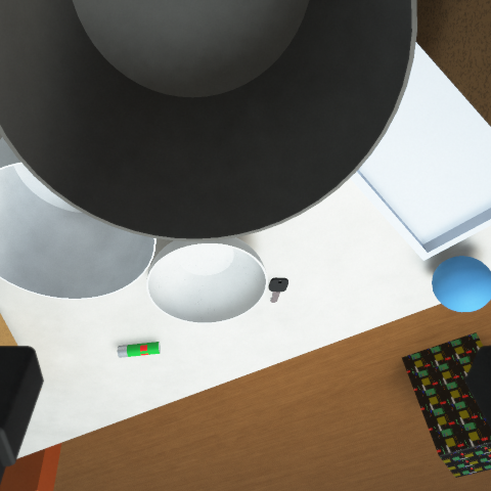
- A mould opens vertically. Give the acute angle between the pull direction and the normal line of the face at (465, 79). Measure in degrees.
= 90
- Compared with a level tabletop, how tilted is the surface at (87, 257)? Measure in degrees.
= 86
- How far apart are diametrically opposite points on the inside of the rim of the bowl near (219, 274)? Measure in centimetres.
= 10.9
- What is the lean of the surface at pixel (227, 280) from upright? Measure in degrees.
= 51
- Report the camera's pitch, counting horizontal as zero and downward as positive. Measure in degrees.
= 45
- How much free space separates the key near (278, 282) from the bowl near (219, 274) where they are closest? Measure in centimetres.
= 3.7
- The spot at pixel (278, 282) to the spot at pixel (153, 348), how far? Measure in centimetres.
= 17.2
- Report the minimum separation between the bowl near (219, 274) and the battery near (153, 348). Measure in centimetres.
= 10.3
